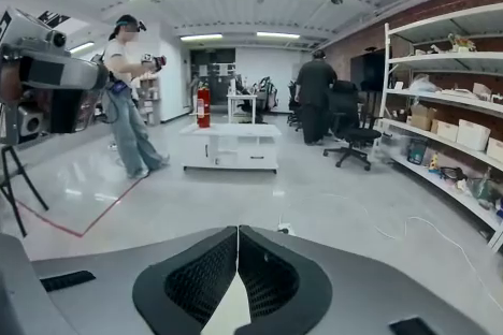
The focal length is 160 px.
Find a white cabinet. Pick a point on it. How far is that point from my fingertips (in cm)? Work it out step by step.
Where the fingertips would meet: pixel (227, 226), depth ~ 10.7 cm
White cabinet: pixel (230, 147), depth ~ 191.4 cm
Forward = object depth - fingertip depth = 191.4 - 10.7 = 180.7 cm
Right of the fingertips ~ -8.1 cm
Down from the fingertips ~ -8.1 cm
Distance = sqrt(forward**2 + right**2 + down**2) = sqrt(180.7**2 + (-8.1)**2 + (-8.1)**2) = 181.1 cm
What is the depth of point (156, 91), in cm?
381.9
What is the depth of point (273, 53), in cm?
486.8
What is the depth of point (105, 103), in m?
1.180
